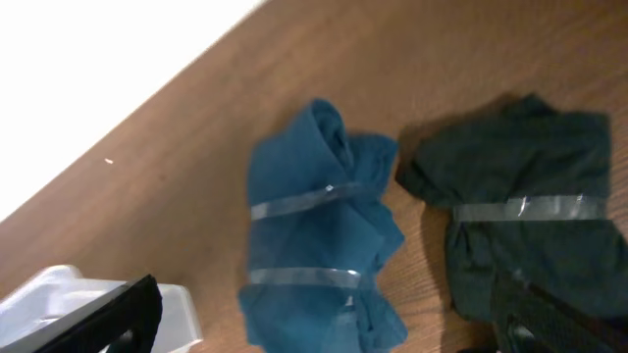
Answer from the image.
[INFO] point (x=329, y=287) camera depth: 10 inches
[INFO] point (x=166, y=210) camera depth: 16 inches
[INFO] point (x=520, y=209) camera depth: 9 inches
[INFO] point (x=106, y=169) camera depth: 19 inches
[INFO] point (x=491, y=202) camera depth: 9 inches
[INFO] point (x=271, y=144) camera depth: 11 inches
